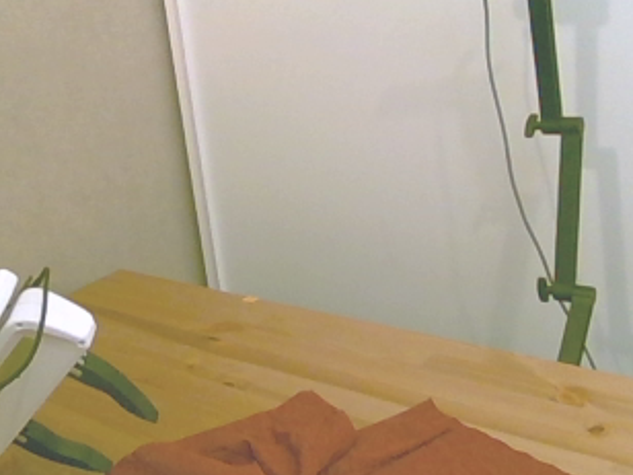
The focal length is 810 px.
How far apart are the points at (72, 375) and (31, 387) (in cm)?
4.0
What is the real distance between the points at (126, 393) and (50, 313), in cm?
11.3
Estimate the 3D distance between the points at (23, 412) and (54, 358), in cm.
7.7
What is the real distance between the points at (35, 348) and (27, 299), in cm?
4.5
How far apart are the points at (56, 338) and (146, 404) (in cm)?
11.9
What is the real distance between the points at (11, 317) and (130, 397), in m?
0.141
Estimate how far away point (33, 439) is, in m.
0.788
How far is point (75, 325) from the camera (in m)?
0.717
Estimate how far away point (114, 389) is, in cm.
75.3
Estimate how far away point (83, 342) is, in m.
0.719
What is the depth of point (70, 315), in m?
0.724
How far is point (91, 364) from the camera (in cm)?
75.1
